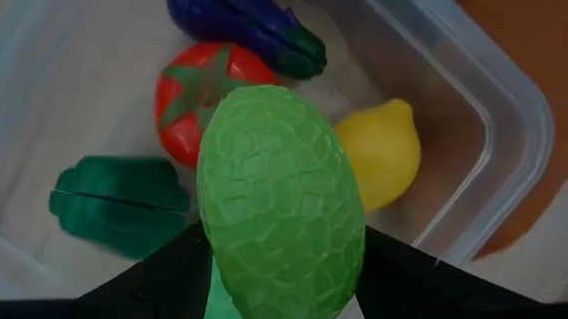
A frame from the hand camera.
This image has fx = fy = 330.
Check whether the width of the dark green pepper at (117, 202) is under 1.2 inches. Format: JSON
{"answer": false}
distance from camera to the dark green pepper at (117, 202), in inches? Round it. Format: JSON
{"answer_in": 5}
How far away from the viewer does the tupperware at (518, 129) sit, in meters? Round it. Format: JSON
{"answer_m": 0.11}
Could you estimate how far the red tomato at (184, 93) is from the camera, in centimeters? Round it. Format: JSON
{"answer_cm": 12}
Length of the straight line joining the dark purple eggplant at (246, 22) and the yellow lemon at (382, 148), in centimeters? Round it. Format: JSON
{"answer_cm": 8}
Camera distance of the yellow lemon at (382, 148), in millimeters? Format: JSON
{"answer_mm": 135}
